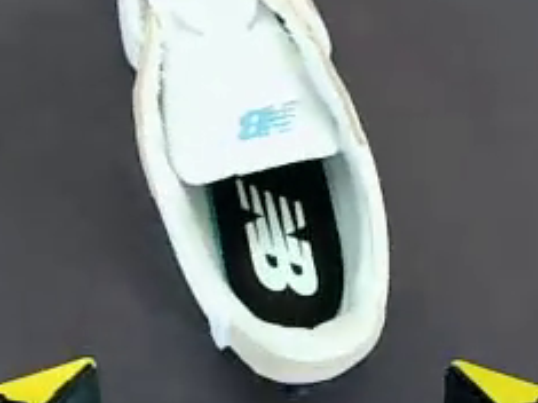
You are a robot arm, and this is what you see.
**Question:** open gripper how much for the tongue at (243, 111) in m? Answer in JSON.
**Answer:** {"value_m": 0.057}

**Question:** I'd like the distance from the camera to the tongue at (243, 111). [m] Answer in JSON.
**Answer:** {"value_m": 0.179}

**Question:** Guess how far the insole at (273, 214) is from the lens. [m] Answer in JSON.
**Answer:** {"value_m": 0.231}

